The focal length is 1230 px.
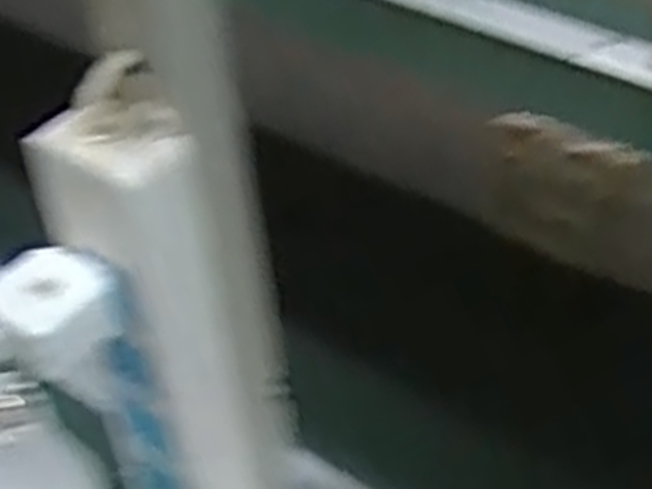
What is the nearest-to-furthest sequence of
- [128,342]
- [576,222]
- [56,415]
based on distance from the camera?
[128,342] < [56,415] < [576,222]

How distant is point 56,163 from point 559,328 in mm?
450

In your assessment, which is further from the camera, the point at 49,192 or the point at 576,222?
the point at 576,222

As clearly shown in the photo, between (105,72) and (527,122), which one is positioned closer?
(105,72)

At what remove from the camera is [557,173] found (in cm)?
73.2

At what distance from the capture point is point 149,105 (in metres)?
0.46

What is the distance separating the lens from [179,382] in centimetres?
64.6

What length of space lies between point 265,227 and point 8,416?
275 mm

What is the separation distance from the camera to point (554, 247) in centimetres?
74.7

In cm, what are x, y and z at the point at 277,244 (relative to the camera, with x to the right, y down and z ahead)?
(-3.3, 0.0, 84.3)

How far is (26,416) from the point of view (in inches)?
23.93

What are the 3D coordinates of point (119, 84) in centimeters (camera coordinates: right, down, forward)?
(-7.8, -6.1, 46.8)

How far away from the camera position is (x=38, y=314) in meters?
0.47

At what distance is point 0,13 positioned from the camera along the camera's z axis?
108.6 cm

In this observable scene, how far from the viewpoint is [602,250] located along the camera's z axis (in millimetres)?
731

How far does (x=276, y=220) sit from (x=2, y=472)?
0.919 ft

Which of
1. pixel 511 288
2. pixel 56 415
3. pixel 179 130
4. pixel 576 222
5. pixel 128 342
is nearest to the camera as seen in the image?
pixel 179 130

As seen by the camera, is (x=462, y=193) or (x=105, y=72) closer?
(x=105, y=72)

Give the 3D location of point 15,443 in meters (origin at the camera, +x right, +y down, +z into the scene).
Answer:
(-0.156, 0.100, 0.616)

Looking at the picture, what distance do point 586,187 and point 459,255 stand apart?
139mm

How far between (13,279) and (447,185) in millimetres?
373

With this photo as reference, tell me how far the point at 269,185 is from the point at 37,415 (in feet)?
0.89

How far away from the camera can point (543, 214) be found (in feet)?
2.42
